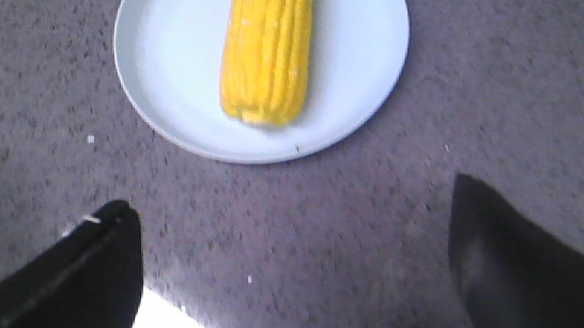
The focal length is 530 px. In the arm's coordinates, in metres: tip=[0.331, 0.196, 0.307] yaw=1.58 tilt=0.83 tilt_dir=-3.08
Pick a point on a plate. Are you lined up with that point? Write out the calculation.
Plate: pixel (165, 51)
Spot straight below the gripper: (321, 308)
Gap right in the image ≈ -0.096 m
Gap up in the image ≈ 0.155 m
Image right, in the arm's axes = (cos(yaw), sin(yaw)) = (cos(1.58), sin(1.58)) = (-0.009, 1.000)
Image up, in the arm's axes = (-sin(yaw), cos(yaw)) = (-1.000, -0.009)
Move = gap right * image right + gap up * image up = -0.096 * (-0.009, 1.000) + 0.155 * (-1.000, -0.009) = (-0.154, -0.097) m
Target = tip + move = (0.331, 0.196) + (-0.154, -0.097) = (0.177, 0.099) m
Length of the move = sqrt((-0.154)^2 + (-0.097)^2) = 0.182 m
Lined up (within 0.02 m)? 0.182 >= 0.02, so no
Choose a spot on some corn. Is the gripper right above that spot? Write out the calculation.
Corn: pixel (272, 2)
Spot straight below the gripper: (321, 308)
Gap right in the image ≈ -0.021 m
Gap up in the image ≈ 0.158 m
Image right, in the arm's axes = (cos(yaw), sin(yaw)) = (cos(1.58), sin(1.58)) = (-0.009, 1.000)
Image up, in the arm's axes = (-sin(yaw), cos(yaw)) = (-1.000, -0.009)
Move = gap right * image right + gap up * image up = -0.021 * (-0.009, 1.000) + 0.158 * (-1.000, -0.009) = (-0.158, -0.022) m
Target = tip + move = (0.331, 0.196) + (-0.158, -0.022) = (0.173, 0.174) m
Length of the move = sqrt((-0.158)^2 + (-0.022)^2) = 0.160 m
Lined up (within 0.02 m)? 0.160 >= 0.02, so no
